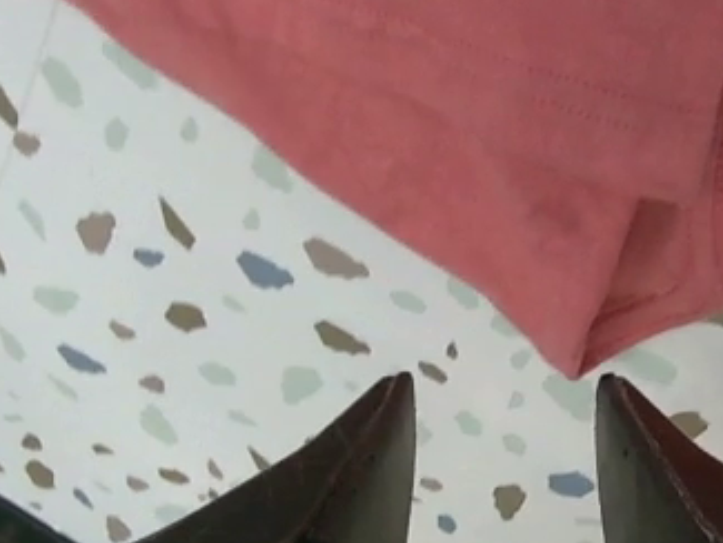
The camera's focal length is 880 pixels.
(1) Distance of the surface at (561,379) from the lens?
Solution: I'd say 258mm.
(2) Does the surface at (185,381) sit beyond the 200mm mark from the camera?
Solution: Yes
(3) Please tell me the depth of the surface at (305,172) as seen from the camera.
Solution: It's about 235mm away.
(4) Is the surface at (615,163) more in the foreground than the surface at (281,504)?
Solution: No
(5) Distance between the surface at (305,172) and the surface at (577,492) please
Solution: About 140mm apart.
